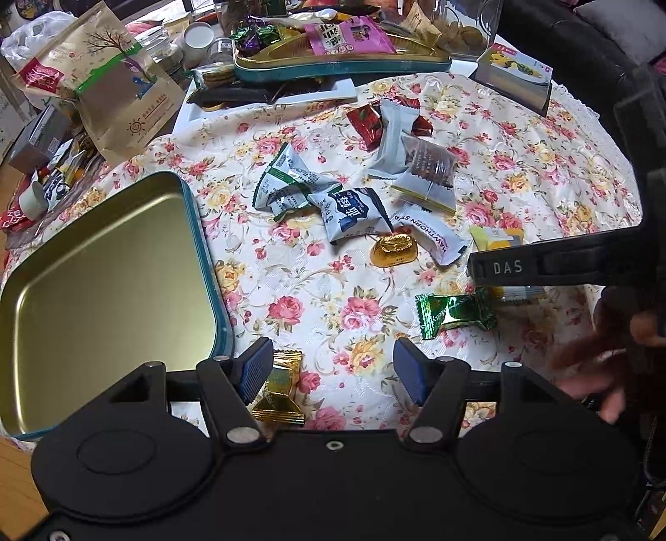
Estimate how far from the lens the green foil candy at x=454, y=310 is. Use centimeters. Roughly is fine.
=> about 22 cm
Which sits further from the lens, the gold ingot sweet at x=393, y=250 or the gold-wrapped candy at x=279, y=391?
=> the gold ingot sweet
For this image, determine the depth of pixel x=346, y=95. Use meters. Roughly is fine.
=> about 0.33 m
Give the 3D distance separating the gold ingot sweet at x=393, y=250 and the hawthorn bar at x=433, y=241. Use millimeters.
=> about 33 mm
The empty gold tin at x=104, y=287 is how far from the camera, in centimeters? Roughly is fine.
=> about 25 cm
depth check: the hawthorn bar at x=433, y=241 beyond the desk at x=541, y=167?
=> no
